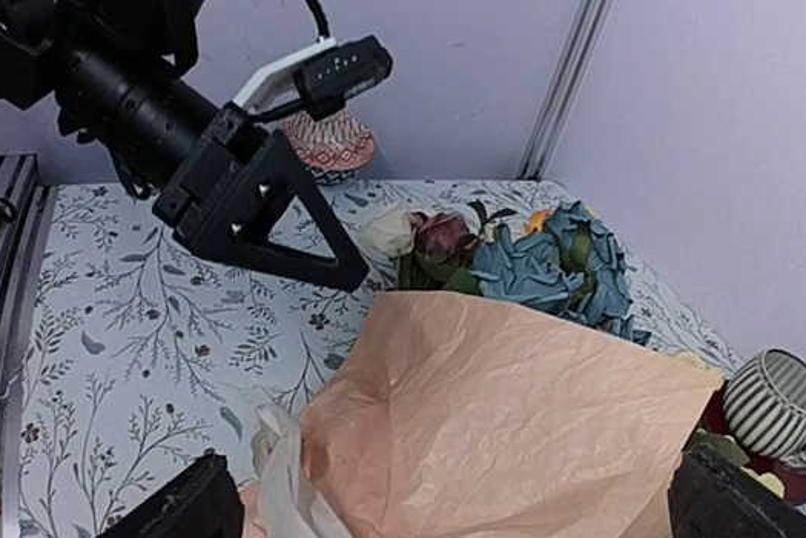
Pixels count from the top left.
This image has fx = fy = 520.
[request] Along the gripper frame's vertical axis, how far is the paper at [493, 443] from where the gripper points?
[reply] Down by 10.0cm.
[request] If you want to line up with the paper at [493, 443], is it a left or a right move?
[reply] Right.
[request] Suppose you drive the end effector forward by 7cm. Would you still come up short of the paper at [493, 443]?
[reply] Yes.
